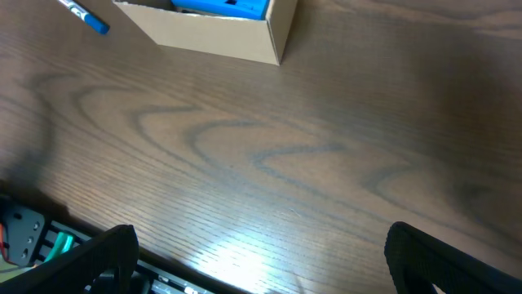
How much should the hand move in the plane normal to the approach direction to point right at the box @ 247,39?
left: 1.4 centimeters, up: 5.6 centimeters
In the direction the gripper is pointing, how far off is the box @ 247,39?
25.5 centimeters
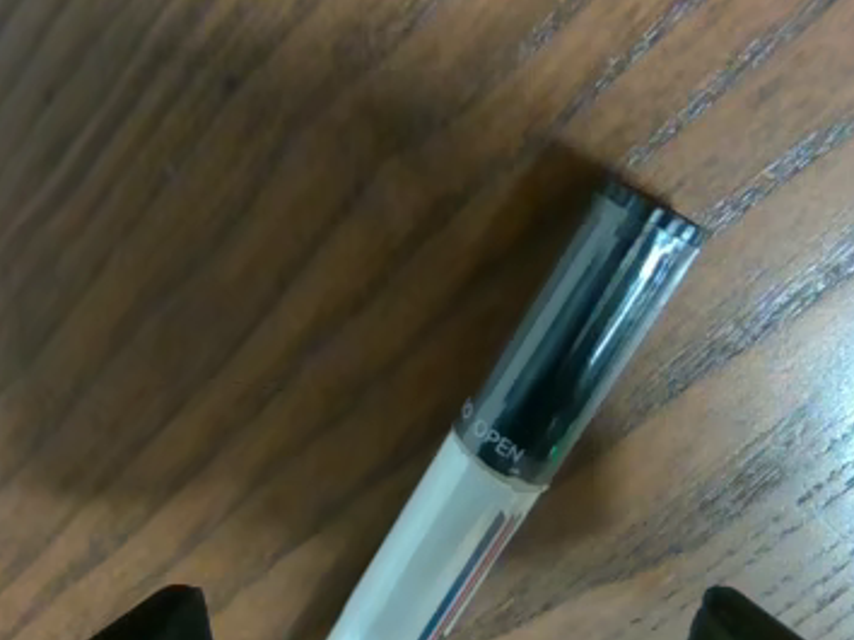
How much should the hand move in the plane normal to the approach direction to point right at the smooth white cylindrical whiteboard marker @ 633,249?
right: 2.4 centimeters, up: 4.2 centimeters
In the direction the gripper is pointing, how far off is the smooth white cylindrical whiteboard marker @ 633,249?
1.8 centimeters
